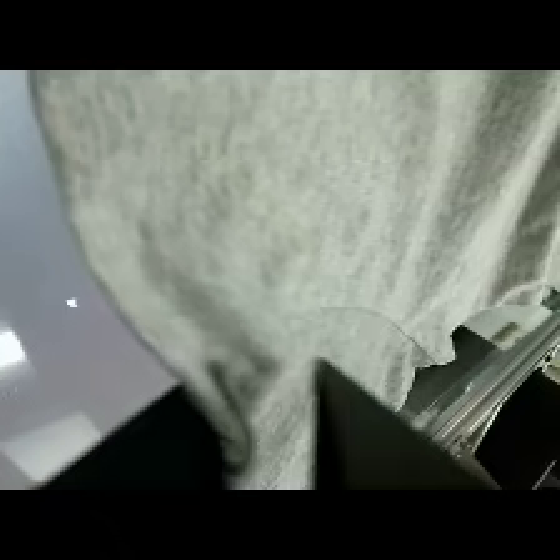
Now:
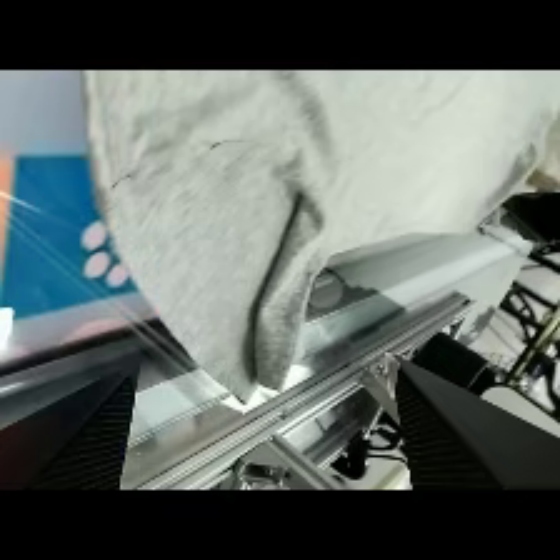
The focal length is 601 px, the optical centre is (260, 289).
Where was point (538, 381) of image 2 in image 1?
out of view
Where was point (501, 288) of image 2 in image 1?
out of view
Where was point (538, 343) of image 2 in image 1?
out of view
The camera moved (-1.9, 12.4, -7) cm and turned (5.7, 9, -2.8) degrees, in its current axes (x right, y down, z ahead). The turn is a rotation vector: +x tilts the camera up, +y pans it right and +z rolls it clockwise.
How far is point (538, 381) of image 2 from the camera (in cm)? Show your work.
Same point in image 1: out of view, so can't triangulate
Depth ≈ 286.9 cm
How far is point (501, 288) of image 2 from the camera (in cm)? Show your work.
Same point in image 1: out of view, so can't triangulate
Depth ≈ 114.3 cm
